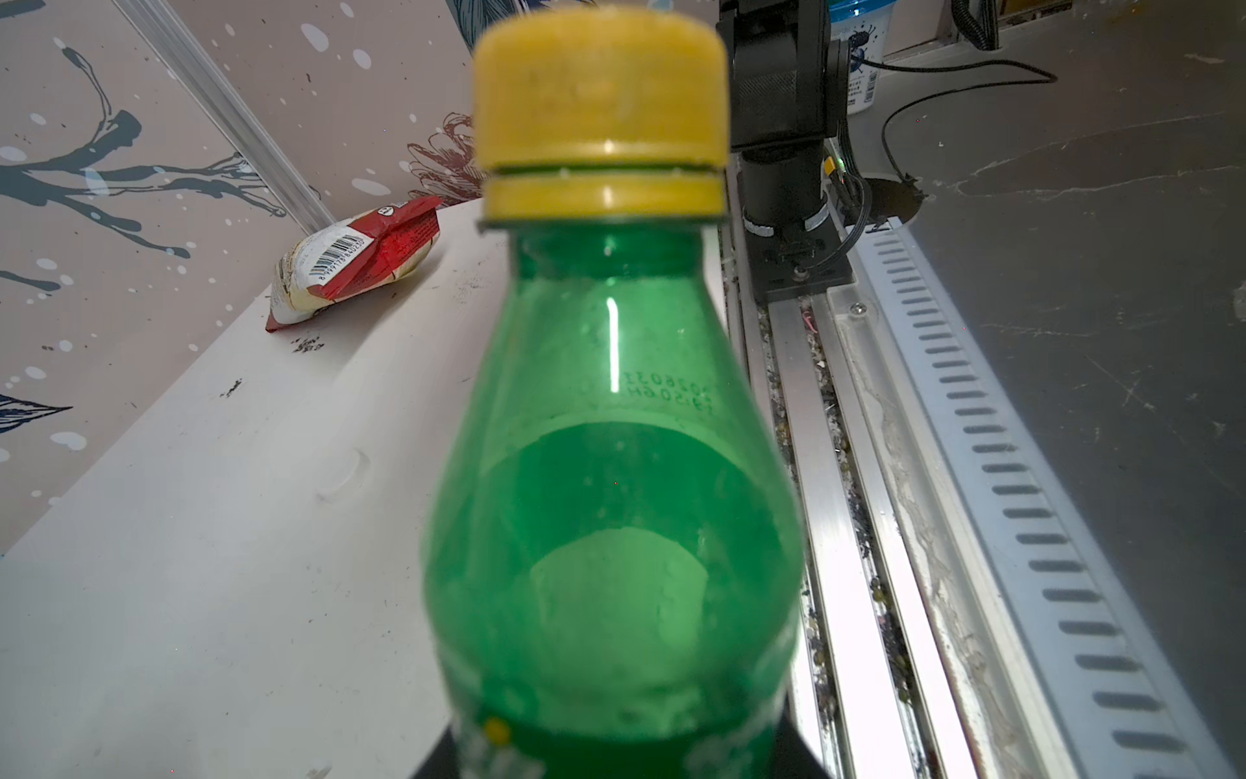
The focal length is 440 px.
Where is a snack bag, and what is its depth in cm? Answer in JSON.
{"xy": [374, 247], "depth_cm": 44.9}
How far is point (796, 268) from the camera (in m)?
0.34
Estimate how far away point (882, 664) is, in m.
0.18
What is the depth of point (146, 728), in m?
0.26
